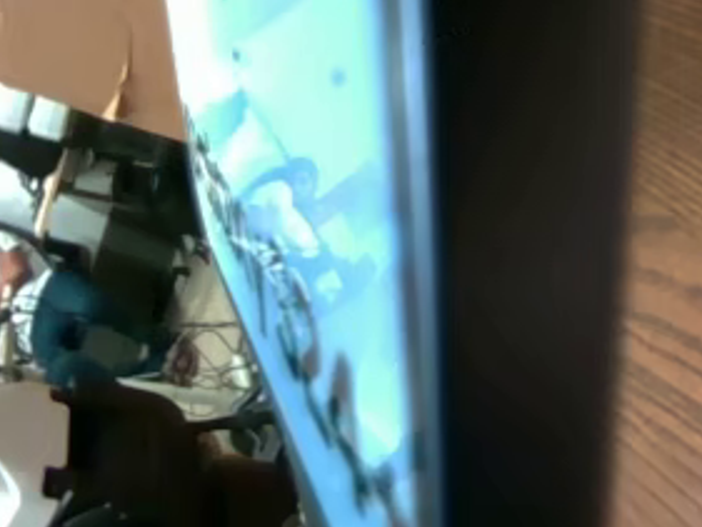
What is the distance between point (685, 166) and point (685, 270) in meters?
0.04

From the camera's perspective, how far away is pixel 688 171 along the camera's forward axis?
0.949ft

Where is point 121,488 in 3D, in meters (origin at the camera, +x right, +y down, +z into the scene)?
(-0.101, 0.099, 0.361)

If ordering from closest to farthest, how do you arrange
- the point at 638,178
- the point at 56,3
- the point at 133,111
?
the point at 638,178
the point at 56,3
the point at 133,111

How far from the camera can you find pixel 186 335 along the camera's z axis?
3.73 m

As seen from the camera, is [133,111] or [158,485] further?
[133,111]

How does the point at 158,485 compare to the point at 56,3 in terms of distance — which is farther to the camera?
the point at 56,3

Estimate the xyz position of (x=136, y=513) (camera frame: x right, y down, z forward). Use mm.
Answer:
(-93, 109, 358)

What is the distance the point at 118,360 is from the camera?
364.5 centimetres

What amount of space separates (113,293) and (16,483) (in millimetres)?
3568

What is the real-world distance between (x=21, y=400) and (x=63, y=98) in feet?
1.85

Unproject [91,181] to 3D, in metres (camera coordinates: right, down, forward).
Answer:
(-1.369, -0.437, 4.341)

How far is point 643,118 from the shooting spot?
314mm

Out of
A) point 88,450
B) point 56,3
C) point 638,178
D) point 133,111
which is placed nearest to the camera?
point 638,178

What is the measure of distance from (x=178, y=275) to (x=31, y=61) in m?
3.22

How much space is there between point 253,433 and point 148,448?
0.10 metres

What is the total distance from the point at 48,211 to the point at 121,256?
1.902ft

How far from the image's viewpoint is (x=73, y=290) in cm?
368.0

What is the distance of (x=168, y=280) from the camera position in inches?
156.86

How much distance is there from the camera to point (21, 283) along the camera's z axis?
142.24 inches

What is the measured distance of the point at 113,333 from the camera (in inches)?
143.68

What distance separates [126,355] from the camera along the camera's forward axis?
3657 millimetres

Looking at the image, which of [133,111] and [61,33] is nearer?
[61,33]
